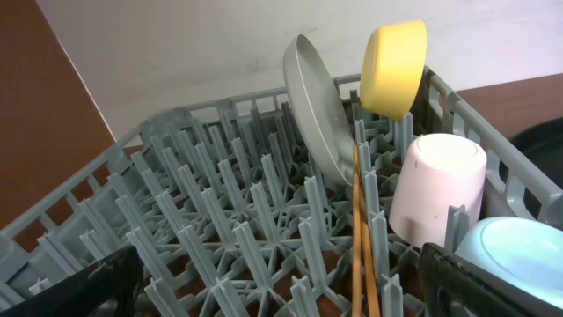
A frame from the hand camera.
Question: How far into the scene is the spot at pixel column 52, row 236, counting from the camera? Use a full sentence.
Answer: From the viewpoint of this photo, the spot at pixel column 52, row 236 is 13.2 in away.

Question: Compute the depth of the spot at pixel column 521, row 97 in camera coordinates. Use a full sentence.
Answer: The spot at pixel column 521, row 97 has a depth from the camera of 19.1 in.

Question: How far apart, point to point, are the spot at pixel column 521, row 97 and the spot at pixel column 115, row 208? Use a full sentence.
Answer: The vector from the spot at pixel column 521, row 97 to the spot at pixel column 115, row 208 has a length of 27.1 in.

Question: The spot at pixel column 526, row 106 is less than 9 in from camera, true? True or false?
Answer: False

